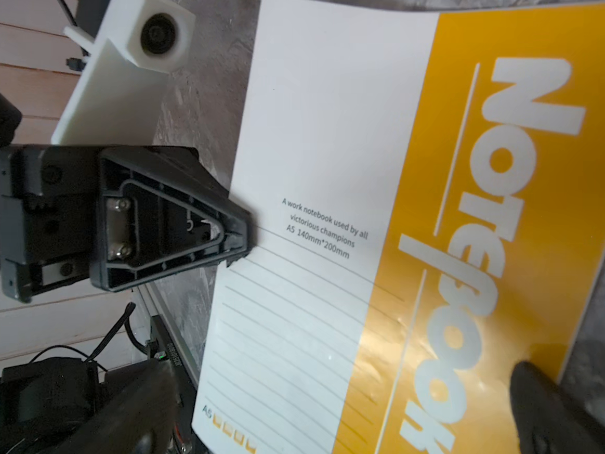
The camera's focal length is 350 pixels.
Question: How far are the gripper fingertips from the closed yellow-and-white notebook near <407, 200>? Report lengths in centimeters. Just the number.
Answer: 5.8

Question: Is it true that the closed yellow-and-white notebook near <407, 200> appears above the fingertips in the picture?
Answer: yes

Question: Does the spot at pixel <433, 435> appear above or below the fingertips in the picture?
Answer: below

